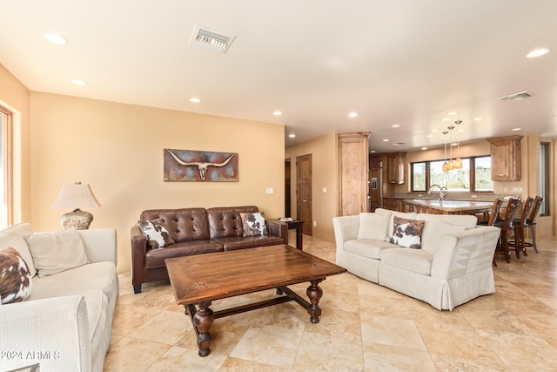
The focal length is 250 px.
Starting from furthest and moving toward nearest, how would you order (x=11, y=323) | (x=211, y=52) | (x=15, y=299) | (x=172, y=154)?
(x=172, y=154), (x=211, y=52), (x=15, y=299), (x=11, y=323)

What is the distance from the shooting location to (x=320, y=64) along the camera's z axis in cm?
246

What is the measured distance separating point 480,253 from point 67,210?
5078 millimetres

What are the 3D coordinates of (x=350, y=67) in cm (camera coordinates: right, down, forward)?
(71, -117, 250)

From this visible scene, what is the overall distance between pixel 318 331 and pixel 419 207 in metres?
4.02

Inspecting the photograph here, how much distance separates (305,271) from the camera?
2.13m

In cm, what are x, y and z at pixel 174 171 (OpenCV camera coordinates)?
(-164, -23, 397)

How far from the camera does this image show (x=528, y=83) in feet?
9.35

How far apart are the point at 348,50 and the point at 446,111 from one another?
2580 mm

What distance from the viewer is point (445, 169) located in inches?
218

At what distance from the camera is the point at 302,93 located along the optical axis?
3.22m

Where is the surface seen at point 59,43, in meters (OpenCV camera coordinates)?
(-1.83, -1.19, 2.11)

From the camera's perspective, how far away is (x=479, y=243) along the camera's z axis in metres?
2.61

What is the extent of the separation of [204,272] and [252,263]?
0.45 m

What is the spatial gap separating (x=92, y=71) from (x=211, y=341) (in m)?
2.85

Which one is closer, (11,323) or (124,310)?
(11,323)

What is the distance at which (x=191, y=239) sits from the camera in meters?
3.57

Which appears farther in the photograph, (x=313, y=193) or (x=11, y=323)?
(x=313, y=193)

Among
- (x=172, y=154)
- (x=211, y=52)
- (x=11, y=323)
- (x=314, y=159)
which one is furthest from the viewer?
(x=314, y=159)

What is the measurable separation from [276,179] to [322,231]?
1.91 m

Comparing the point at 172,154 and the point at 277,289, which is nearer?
the point at 277,289

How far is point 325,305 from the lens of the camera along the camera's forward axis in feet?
8.42

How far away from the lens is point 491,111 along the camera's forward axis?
12.9 ft
